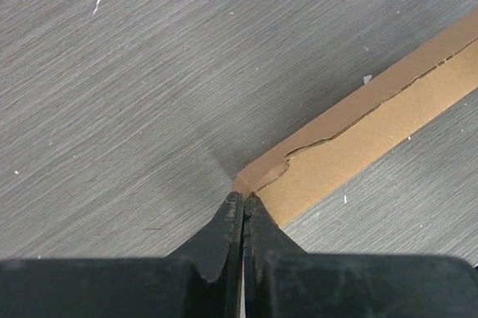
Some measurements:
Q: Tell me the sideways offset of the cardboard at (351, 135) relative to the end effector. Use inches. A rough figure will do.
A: 2 in right
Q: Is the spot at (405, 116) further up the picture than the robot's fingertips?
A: Yes
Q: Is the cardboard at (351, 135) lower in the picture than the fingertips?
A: No
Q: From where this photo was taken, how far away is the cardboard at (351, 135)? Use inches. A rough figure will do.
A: Approximately 7 in
